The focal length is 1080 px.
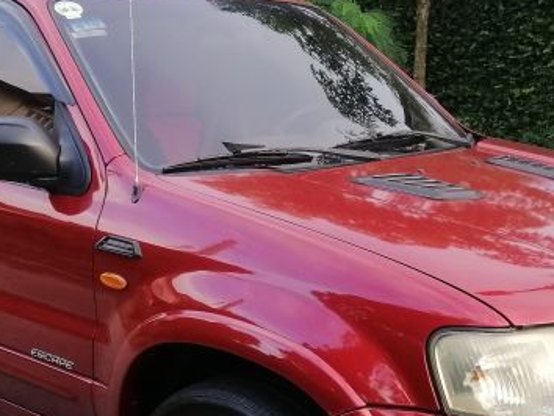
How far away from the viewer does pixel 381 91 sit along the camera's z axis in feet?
12.9

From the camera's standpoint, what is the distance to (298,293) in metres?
2.49

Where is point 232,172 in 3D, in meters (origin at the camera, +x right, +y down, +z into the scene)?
(-0.13, -0.10, 3.05)

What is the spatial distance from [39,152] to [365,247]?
999 millimetres

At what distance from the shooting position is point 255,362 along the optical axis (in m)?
2.50

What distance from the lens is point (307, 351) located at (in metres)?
2.41

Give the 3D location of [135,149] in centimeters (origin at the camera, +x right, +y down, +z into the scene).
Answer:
(-40, -16, 307)

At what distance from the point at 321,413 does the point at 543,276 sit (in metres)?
0.60

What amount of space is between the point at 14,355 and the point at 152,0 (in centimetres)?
127

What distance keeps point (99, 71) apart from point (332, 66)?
96 centimetres

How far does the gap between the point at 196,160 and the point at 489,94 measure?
6764 millimetres

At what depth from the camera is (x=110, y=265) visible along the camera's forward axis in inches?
115

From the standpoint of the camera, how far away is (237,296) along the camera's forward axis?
259cm

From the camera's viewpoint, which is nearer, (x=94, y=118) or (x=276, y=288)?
(x=276, y=288)

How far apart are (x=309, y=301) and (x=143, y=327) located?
1.77 feet

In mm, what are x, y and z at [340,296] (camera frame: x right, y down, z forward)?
(143, 200, 2419)

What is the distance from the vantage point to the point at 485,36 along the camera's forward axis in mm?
9362

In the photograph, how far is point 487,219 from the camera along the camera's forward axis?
278 cm

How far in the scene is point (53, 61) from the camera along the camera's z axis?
3.25 m
